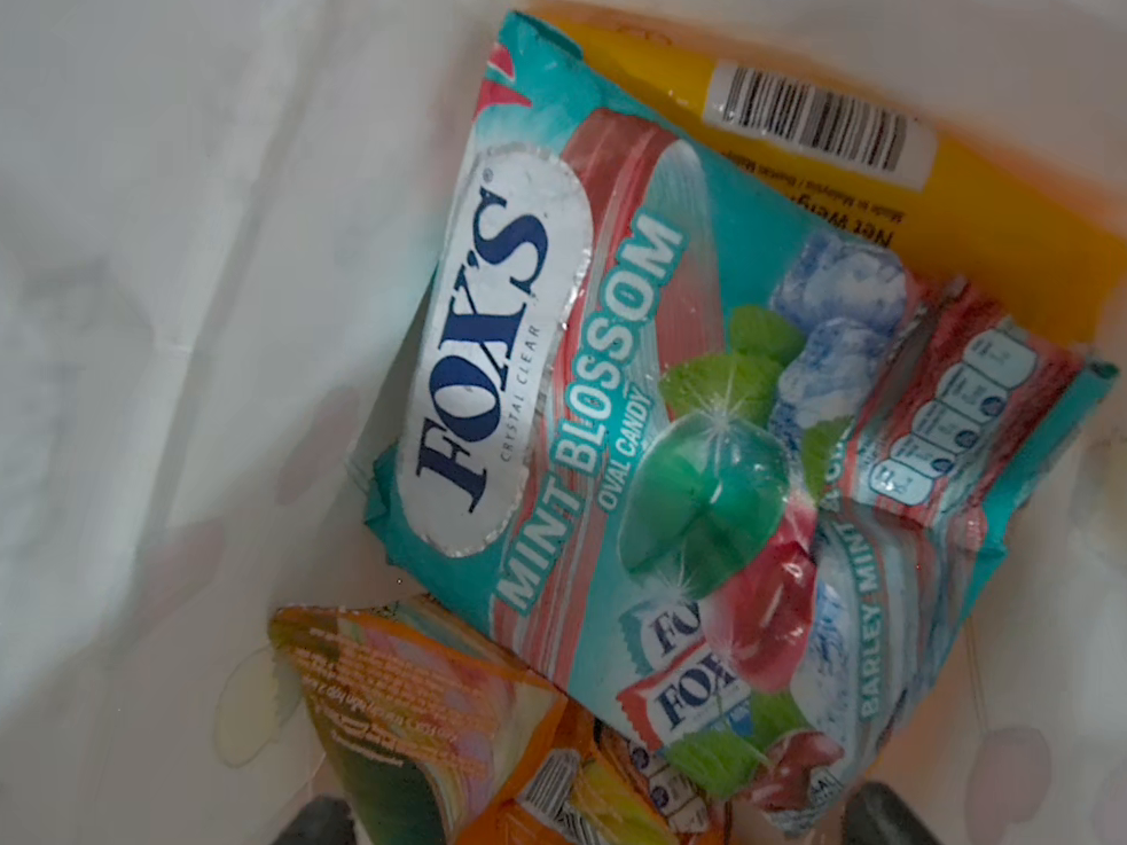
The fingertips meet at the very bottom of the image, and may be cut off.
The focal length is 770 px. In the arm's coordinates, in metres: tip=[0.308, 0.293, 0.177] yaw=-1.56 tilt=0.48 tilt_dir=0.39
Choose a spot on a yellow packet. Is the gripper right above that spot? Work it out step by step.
Yellow packet: pixel (845, 155)
Where the gripper would land: (652, 626)
Error right in the image ≈ 0.040 m
Error up in the image ≈ 0.094 m
Image right, in the arm's axes = (cos(yaw), sin(yaw)) = (cos(-1.56), sin(-1.56)) = (0.011, -1.000)
Image up, in the arm's axes = (-sin(yaw), cos(yaw)) = (1.000, 0.011)
Move = error right * image right + error up * image up = 0.040 * (0.011, -1.000) + 0.094 * (1.000, 0.011) = (0.094, -0.039) m
New position = tip + move = (0.308, 0.293) + (0.094, -0.039) = (0.402, 0.254) m
Length of the move = sqrt(0.094^2 + (-0.039)^2) = 0.102 m
Lined up (within 0.02 m)? 0.102 >= 0.02, so no
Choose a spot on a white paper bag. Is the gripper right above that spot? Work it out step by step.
White paper bag: pixel (4, 36)
Where the gripper would land: (652, 626)
Error right in the image ≈ -0.053 m
Error up in the image ≈ 0.084 m
Image right, in the arm's axes = (cos(yaw), sin(yaw)) = (cos(-1.56), sin(-1.56)) = (0.011, -1.000)
Image up, in the arm's axes = (-sin(yaw), cos(yaw)) = (1.000, 0.011)
Move = error right * image right + error up * image up = -0.053 * (0.011, -1.000) + 0.084 * (1.000, 0.011) = (0.083, 0.054) m
New position = tip + move = (0.308, 0.293) + (0.083, 0.054) = (0.391, 0.347) m
Length of the move = sqrt(0.083^2 + 0.054^2) = 0.099 m
Lined up (within 0.02 m)? 0.099 >= 0.02, so no
